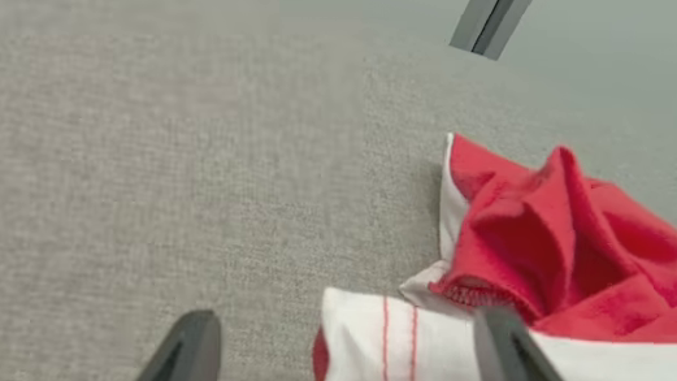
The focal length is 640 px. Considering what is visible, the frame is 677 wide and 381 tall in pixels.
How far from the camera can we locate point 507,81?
1.166 ft

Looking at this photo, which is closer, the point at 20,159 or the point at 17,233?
the point at 17,233

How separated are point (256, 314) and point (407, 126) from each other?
0.423 ft

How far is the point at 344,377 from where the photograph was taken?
0.355 ft

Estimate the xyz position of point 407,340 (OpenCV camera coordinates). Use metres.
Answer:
(0.012, 0.027, 0.111)

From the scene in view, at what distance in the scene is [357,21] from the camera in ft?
1.138

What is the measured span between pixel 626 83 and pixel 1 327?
2.449 feet

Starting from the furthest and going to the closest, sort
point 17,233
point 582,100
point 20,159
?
point 582,100
point 20,159
point 17,233

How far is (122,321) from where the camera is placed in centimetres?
14.7

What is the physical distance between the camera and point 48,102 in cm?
20.1

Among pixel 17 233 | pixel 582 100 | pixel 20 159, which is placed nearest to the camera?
pixel 17 233

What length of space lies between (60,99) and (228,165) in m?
0.054

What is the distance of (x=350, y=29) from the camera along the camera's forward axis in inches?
13.29

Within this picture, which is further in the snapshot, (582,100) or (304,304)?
(582,100)

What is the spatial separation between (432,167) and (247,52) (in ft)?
0.296

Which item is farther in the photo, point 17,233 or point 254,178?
point 254,178

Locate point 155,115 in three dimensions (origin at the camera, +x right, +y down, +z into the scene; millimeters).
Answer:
(-59, -24, 213)

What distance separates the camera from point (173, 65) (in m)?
0.242

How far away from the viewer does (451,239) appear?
20.8 centimetres

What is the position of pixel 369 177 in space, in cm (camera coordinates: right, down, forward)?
(1.1, -0.4, 22.6)

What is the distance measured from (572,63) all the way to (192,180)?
0.634 metres

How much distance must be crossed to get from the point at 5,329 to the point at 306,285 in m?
0.073

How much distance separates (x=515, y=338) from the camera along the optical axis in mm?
91
